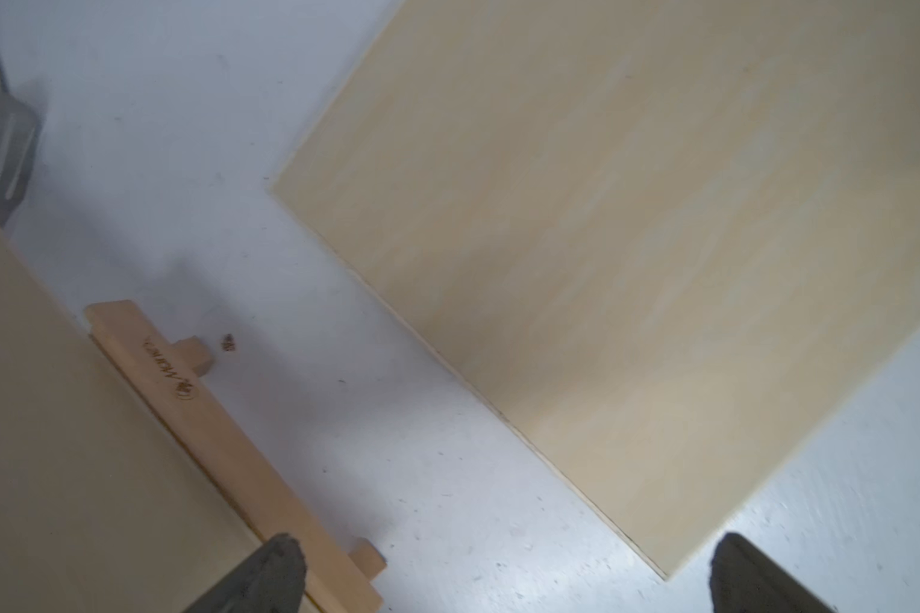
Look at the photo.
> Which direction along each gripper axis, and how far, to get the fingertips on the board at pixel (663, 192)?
11.1 cm to the right / 6.0 cm up / 18.9 cm forward
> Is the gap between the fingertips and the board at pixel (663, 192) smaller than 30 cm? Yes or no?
Yes
